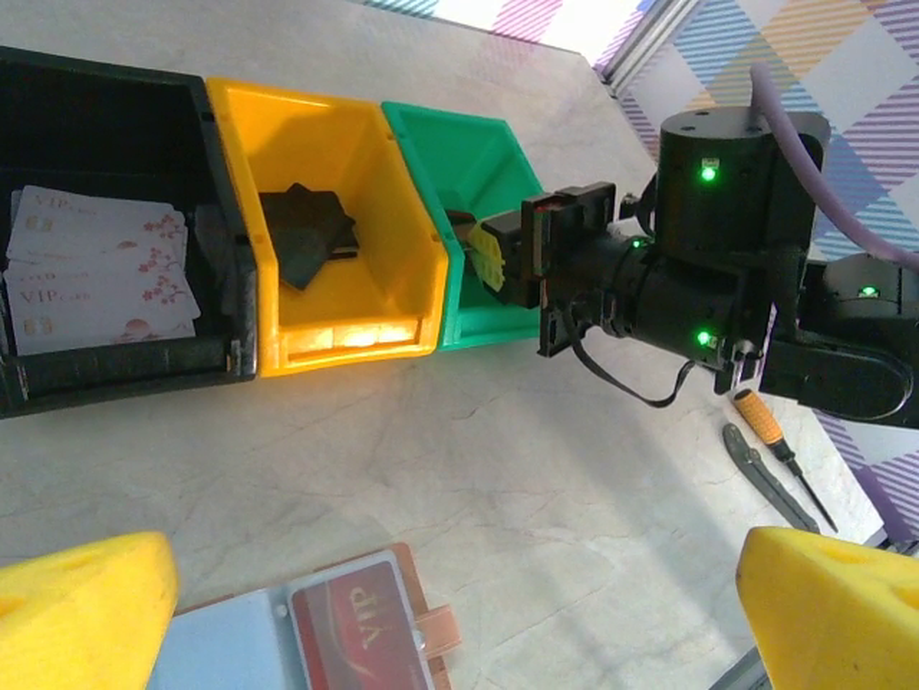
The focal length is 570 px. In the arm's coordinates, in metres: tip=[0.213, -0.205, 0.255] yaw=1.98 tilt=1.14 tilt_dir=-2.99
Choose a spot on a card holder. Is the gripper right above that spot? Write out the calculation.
Card holder: at (231, 651)
Where the gripper would land: (217, 675)
Offset right in the image ≈ 0.004 m
Offset up in the image ≈ 0.009 m
Image right, in the arm's axes = (cos(yaw), sin(yaw)) = (cos(1.98), sin(1.98)) = (-0.398, 0.917)
Image up, in the arm's axes = (-sin(yaw), cos(yaw)) = (-0.917, -0.398)
Move = offset right × image right + offset up × image up = 0.004 × (-0.398, 0.917) + 0.009 × (-0.917, -0.398) = (-0.010, 0.000) m
Goal = tip + move = (0.213, -0.205) + (-0.010, 0.000) = (0.203, -0.205) m
Length of the move = √((-0.010)² + 0.000²) = 0.010 m
Lined up (within 0.02 m)? 0.010 < 0.02, so yes
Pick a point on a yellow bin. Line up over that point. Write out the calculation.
Yellow bin: at (323, 308)
Where the gripper would land: (217, 675)
Offset right in the image ≈ 0.022 m
Offset up in the image ≈ 0.220 m
Image right, in the arm's axes = (cos(yaw), sin(yaw)) = (cos(1.98), sin(1.98)) = (-0.398, 0.917)
Image up, in the arm's axes = (-sin(yaw), cos(yaw)) = (-0.917, -0.398)
Move = offset right × image right + offset up × image up = 0.022 × (-0.398, 0.917) + 0.220 × (-0.917, -0.398) = (-0.210, -0.067) m
Goal = tip + move = (0.213, -0.205) + (-0.210, -0.067) = (0.003, -0.272) m
Length of the move = √((-0.210)² + (-0.067)²) = 0.220 m
Lined up before moving (within 0.02 m)? 0.220 ≥ 0.02, so no
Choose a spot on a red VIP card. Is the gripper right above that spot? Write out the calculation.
Red VIP card: at (352, 633)
Where the gripper would land: (217, 675)
Offset right in the image ≈ 0.061 m
Offset up in the image ≈ 0.020 m
Image right, in the arm's axes = (cos(yaw), sin(yaw)) = (cos(1.98), sin(1.98)) = (-0.398, 0.917)
Image up, in the arm's axes = (-sin(yaw), cos(yaw)) = (-0.917, -0.398)
Move = offset right × image right + offset up × image up = 0.061 × (-0.398, 0.917) + 0.020 × (-0.917, -0.398) = (-0.043, 0.048) m
Goal = tip + move = (0.213, -0.205) + (-0.043, 0.048) = (0.170, -0.157) m
Length of the move = √((-0.043)² + 0.048²) = 0.064 m
Lined up (within 0.02 m)? 0.064 ≥ 0.02, so no
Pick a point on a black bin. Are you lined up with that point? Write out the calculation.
Black bin: at (131, 144)
Where the gripper would land: (217, 675)
Offset right in the image ≈ -0.116 m
Offset up in the image ≈ 0.272 m
Image right, in the arm's axes = (cos(yaw), sin(yaw)) = (cos(1.98), sin(1.98)) = (-0.398, 0.917)
Image up, in the arm's axes = (-sin(yaw), cos(yaw)) = (-0.917, -0.398)
Move = offset right × image right + offset up × image up = -0.116 × (-0.398, 0.917) + 0.272 × (-0.917, -0.398) = (-0.203, -0.215) m
Goal = tip + move = (0.213, -0.205) + (-0.203, -0.215) = (0.010, -0.420) m
Length of the move = √((-0.203)² + (-0.215)²) = 0.296 m
Lined up (within 0.02 m)? 0.296 ≥ 0.02, so no
